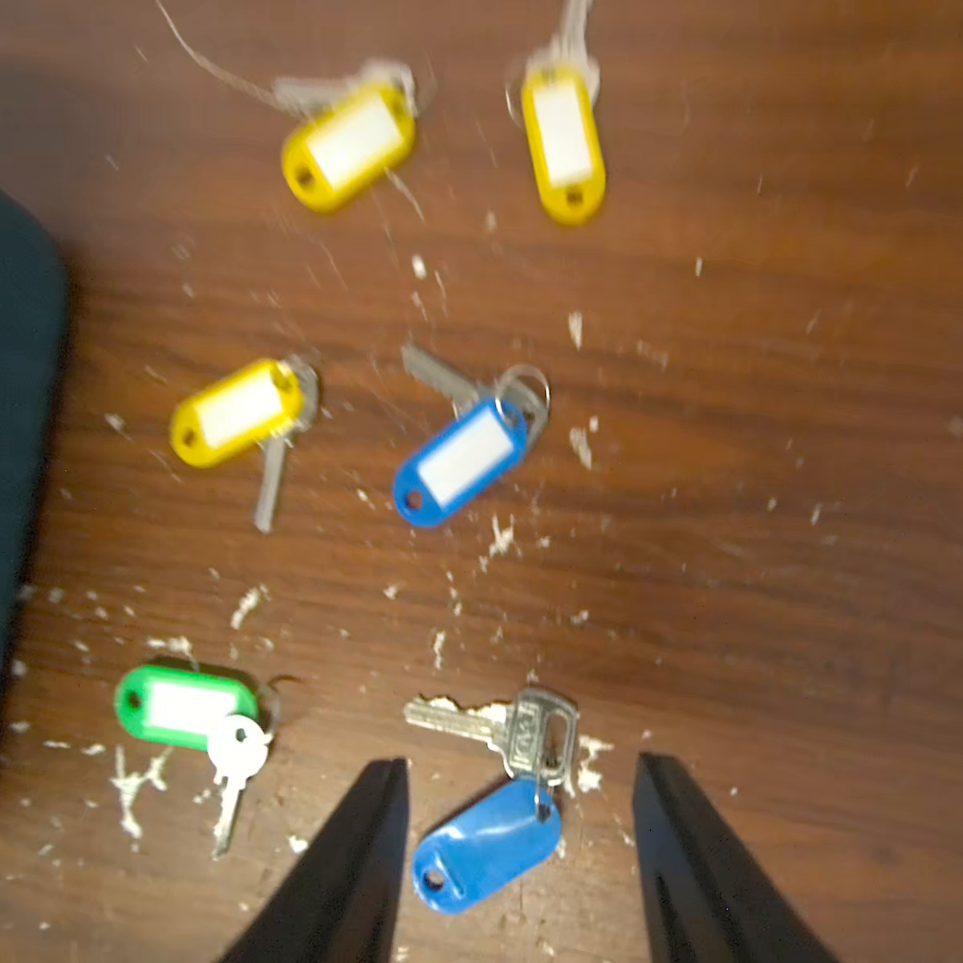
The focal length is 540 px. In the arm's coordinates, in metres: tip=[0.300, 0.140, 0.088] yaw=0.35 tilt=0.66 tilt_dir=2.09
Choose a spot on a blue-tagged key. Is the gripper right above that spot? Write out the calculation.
Blue-tagged key: pixel (499, 837)
Spot straight below the gripper: (549, 714)
Offset right in the image ≈ -0.015 m
Offset up in the image ≈ -0.032 m
Image right, in the arm's axes = (cos(yaw), sin(yaw)) = (cos(0.35), sin(0.35)) = (0.939, 0.343)
Image up, in the arm's axes = (-sin(yaw), cos(yaw)) = (-0.343, 0.939)
Move = offset right × image right + offset up × image up = -0.015 × (0.939, 0.343) + (-0.032) × (-0.343, 0.939) = (-0.003, -0.035) m
Target = tip + move = (0.300, 0.140) + (-0.003, -0.035) = (0.297, 0.105) m
Distance to move = √((-0.003)² + (-0.035)²) = 0.035 m
Lined up (within 0.02 m)? 0.035 ≥ 0.02, so no
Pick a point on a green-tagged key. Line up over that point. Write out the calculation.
Green-tagged key: pixel (172, 704)
Spot straight below the gripper: (549, 714)
Offset right in the image ≈ -0.121 m
Offset up in the image ≈ -0.001 m
Image right, in the arm's axes = (cos(yaw), sin(yaw)) = (cos(0.35), sin(0.35)) = (0.939, 0.343)
Image up, in the arm's axes = (-sin(yaw), cos(yaw)) = (-0.343, 0.939)
Move = offset right × image right + offset up × image up = -0.121 × (0.939, 0.343) + (-0.001) × (-0.343, 0.939) = (-0.113, -0.042) m
Target = tip + move = (0.300, 0.140) + (-0.113, -0.042) = (0.187, 0.098) m
Distance to move = √((-0.113)² + (-0.042)²) = 0.121 m
Lined up to begin with (within 0.02 m)? 0.121 ≥ 0.02, so no
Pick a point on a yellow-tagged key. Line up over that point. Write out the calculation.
Yellow-tagged key: pixel (339, 152)
Spot straight below the gripper: (549, 714)
Offset right in the image ≈ -0.072 m
Offset up in the image ≈ 0.174 m
Image right, in the arm's axes = (cos(yaw), sin(yaw)) = (cos(0.35), sin(0.35)) = (0.939, 0.343)
Image up, in the arm's axes = (-sin(yaw), cos(yaw)) = (-0.343, 0.939)
Move = offset right × image right + offset up × image up = -0.072 × (0.939, 0.343) + 0.174 × (-0.343, 0.939) = (-0.127, 0.139) m
Target = tip + move = (0.300, 0.140) + (-0.127, 0.139) = (0.173, 0.279) m
Distance to move = √((-0.127)² + 0.139²) = 0.188 m
Lined up to begin with (within 0.02 m)? 0.188 ≥ 0.02, so no
